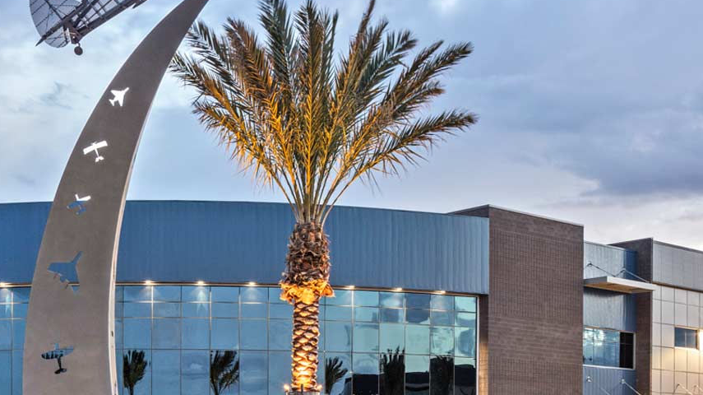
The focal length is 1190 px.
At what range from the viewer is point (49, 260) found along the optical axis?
10.7 metres

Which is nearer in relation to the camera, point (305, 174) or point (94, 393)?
point (94, 393)

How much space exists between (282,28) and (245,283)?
20370 millimetres

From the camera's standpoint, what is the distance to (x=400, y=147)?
19594 mm

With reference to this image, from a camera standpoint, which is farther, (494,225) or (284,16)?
(494,225)

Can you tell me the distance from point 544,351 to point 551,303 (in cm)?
176

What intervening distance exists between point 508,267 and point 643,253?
8.98m

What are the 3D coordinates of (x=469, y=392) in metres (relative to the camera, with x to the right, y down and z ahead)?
(3.94, 6.56, 40.78)

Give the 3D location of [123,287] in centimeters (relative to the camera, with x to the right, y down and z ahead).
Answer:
(-728, 288, 3754)

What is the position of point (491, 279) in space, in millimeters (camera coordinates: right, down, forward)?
(4698, 2796, 41405)

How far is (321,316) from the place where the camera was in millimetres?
38494

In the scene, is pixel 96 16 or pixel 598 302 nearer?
pixel 96 16

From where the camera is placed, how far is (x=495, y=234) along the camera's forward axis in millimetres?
41759

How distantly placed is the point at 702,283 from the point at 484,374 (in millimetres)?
14367

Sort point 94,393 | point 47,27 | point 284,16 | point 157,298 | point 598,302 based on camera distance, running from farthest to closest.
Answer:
point 598,302 → point 157,298 → point 284,16 → point 47,27 → point 94,393

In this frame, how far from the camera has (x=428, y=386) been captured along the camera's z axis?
131 feet

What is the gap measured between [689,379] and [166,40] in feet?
142

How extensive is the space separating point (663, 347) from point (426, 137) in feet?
105

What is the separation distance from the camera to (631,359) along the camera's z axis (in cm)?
4854

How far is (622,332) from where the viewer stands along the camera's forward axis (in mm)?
48106

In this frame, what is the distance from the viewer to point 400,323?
3990 centimetres

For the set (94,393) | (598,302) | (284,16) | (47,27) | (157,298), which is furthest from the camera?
(598,302)

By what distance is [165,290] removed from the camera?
124 ft
